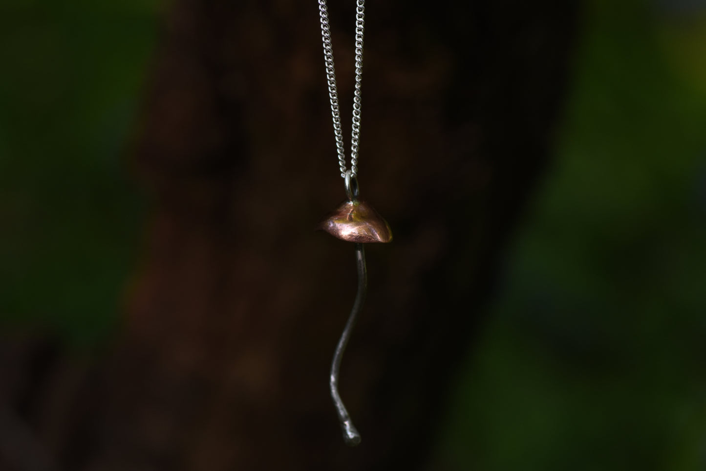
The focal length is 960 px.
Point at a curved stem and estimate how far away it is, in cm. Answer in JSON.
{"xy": [342, 347], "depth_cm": 15.4}
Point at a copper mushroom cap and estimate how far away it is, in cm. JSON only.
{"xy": [356, 223], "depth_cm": 14.2}
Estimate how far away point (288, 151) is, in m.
0.196
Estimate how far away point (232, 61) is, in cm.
19.2
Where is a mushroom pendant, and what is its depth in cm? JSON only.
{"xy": [355, 232], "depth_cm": 14.1}
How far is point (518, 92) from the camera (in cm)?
18.7
